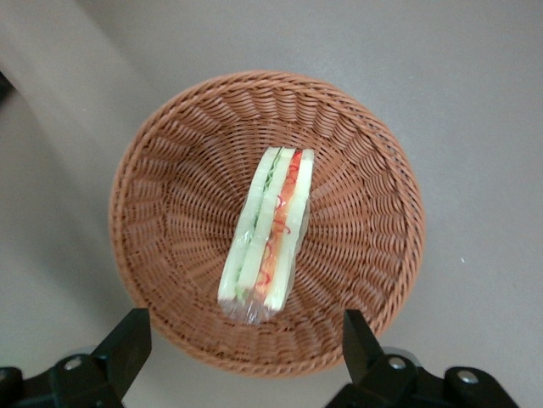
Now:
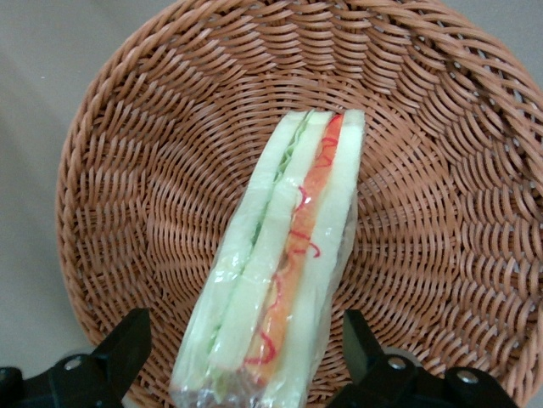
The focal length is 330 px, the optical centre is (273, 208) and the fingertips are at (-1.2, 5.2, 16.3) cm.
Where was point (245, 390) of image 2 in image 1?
[256, 297]
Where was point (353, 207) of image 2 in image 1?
[307, 206]
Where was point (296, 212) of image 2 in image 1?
[277, 210]
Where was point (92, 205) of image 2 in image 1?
[134, 204]
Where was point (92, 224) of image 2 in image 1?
[133, 217]
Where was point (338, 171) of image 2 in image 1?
[299, 186]
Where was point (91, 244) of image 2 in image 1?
[132, 231]
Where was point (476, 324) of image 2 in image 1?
[377, 273]
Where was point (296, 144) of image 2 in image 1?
[274, 170]
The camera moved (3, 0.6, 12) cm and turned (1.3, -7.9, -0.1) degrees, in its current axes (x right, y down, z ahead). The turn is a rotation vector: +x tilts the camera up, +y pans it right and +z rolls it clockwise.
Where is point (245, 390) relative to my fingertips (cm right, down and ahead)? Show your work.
In image 1: (256, 297)
Lens distortion: small
Corrected for the turn = (256, 297) rotated by (-1.3, 7.9, 0.1) degrees = (301, 305)
Parallax in y = 305 - 390 = -85 px
Pixels from centre = 305 - 208 = 97 px
Depth = (focal length * move down - pixels from centre * move ahead) / parallax = (330 * 0.6 - 97 * 12) / (-85) = (198 - 1164) / (-85) = -966 / (-85) = 11.4 cm
Right of the camera = (x - centre x) * depth / focal length = (245 - 273) * 11.4 / 330 = -1.0 cm
Down from the camera = (y - centre y) * depth / focal length = (390 - 208) * 11.4 / 330 = 6.3 cm
Offset = (right, down, depth) - fingertips = (-1.0, 6.3, 11.4) - (-1.2, 5.2, 16.3) = (0.2, 1.1, -4.9) cm
Between the fingers? no
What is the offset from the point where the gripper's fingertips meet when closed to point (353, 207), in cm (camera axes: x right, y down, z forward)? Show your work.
In image 1: (307, 206)
Lens distortion: small
Corrected for the turn = (307, 206) rotated by (-1.3, 7.9, 0.1) degrees = (354, 214)
Parallax in y = 214 - 207 = 7 px, too small to triangulate
Estimated depth: about 16.2 cm
Right of the camera = (x - centre x) * depth / focal length = (353 - 273) * 16.2 / 330 = 3.9 cm
Down from the camera = (y - centre y) * depth / focal length = (207 - 208) * 16.2 / 330 = 0.0 cm
Offset = (right, down, depth) - fingertips = (3.9, 0.0, 16.2) - (-1.2, 5.2, 16.3) = (5.1, -5.2, -0.1) cm
Between the fingers? no
